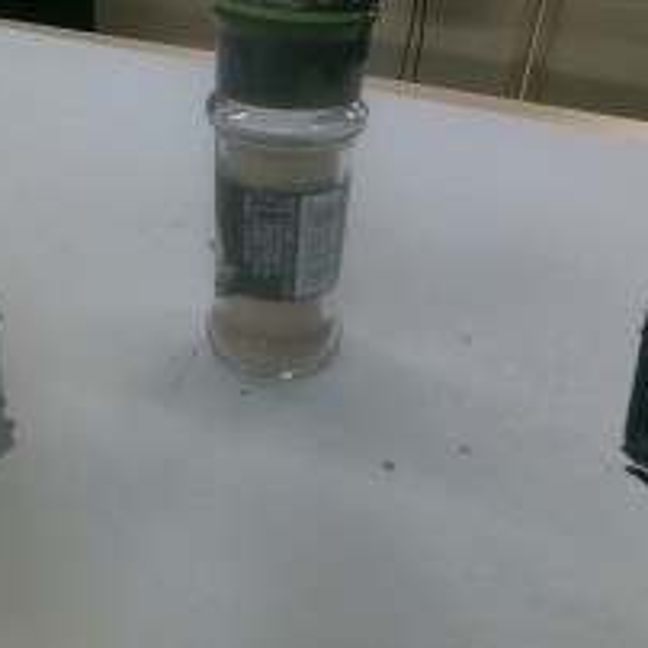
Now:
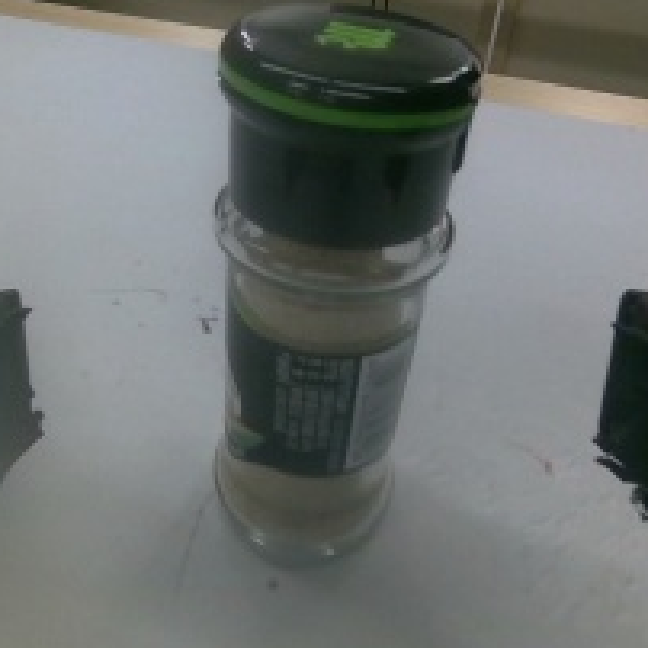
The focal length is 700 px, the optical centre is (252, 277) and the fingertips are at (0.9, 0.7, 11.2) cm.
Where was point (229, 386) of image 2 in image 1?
[217, 247]
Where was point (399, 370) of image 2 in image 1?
[333, 216]
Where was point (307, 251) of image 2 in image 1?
[266, 115]
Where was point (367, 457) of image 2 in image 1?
[313, 288]
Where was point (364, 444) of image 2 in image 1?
[310, 275]
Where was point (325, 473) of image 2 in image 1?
[281, 298]
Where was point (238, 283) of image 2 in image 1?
[221, 150]
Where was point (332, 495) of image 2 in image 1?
[288, 322]
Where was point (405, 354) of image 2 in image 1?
[338, 204]
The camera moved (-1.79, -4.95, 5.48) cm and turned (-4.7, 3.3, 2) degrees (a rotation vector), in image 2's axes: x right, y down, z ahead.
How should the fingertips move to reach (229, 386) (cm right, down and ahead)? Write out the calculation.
In image 1: (217, 247)
Lens distortion: small
Corrected for the turn = (217, 247) rotated by (4.7, -3.3, -2) degrees = (174, 191)
Disparity in y = 191 - 386 = -195 px
Pixels from centre = 191 - 277 = -86 px
Depth = (focal length · move down - pixels from centre · move ahead) / disparity = (700 · (-4.95) - (-86) · 5.48) / (-195) = (-3465 - (-471.28)) / (-195) = -2993.72 / (-195) = 15.4 cm
Right of the camera = (x - centre x) · depth / focal length = (229 - 252) · 15.4 / 700 = -0.5 cm
Down from the camera = (y - centre y) · depth / focal length = (386 - 277) · 15.4 / 700 = 2.4 cm
Offset = (right, down, depth) - fingertips = (-0.5, 2.4, 15.4) - (0.9, 0.7, 11.2) = (-1.4, 1.7, 4.2) cm
Between the fingers? no
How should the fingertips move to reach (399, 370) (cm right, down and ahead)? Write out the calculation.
In image 1: (333, 216)
Lens distortion: small
Corrected for the turn = (333, 216) rotated by (4.7, -3.3, -2) degrees = (290, 156)
Disparity in y = 156 - 370 = -214 px
Pixels from centre = 156 - 277 = -121 px
Depth = (focal length · move down - pixels from centre · move ahead) / disparity = (700 · (-4.95) - (-121) · 5.48) / (-214) = (-3465 - (-663.08)) / (-214) = -2801.92 / (-214) = 13.1 cm
Right of the camera = (x - centre x) · depth / focal length = (399 - 252) · 13.1 / 700 = 2.8 cm
Down from the camera = (y - centre y) · depth / focal length = (370 - 277) · 13.1 / 700 = 1.7 cm
Offset = (right, down, depth) - fingertips = (2.8, 1.7, 13.1) - (0.9, 0.7, 11.2) = (1.9, 1.0, 1.9) cm
Between the fingers? maybe
